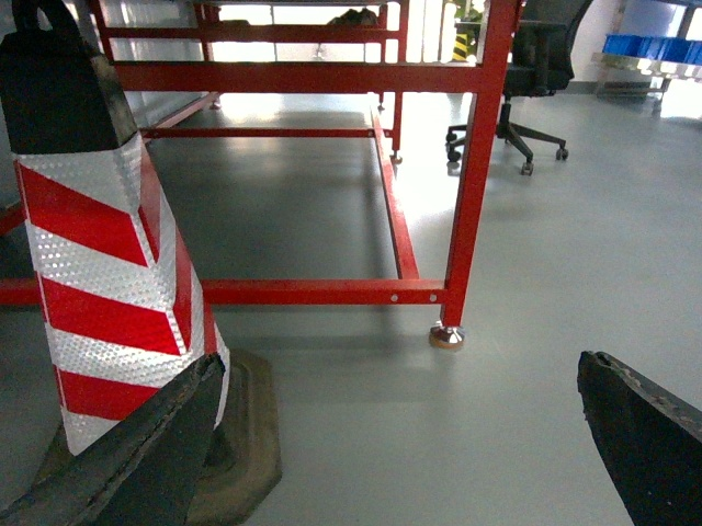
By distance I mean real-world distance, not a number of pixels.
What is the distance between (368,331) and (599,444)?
93.2 centimetres

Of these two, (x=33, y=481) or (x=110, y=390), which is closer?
(x=110, y=390)

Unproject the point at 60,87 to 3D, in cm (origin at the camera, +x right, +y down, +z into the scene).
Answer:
(-29.8, -18.7, 44.0)

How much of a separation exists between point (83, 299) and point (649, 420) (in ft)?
1.910

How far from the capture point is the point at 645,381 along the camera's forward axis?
8.6 centimetres

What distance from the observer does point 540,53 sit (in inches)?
71.10

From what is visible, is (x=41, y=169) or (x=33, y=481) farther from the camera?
(x=33, y=481)

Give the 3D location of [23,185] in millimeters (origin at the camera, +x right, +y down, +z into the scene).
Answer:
(-354, -93, 464)

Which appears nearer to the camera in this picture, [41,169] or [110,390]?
[41,169]

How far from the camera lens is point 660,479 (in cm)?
7.7

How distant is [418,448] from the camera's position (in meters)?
0.764

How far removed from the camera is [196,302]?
64.7 cm

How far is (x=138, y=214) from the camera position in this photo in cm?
50.3

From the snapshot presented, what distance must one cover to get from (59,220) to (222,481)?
433 millimetres

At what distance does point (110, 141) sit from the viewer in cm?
46.8

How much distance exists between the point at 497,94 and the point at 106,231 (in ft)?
1.955

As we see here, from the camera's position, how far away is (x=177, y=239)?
62.2 centimetres

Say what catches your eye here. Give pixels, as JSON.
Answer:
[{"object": "office chair", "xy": [527, 77]}]
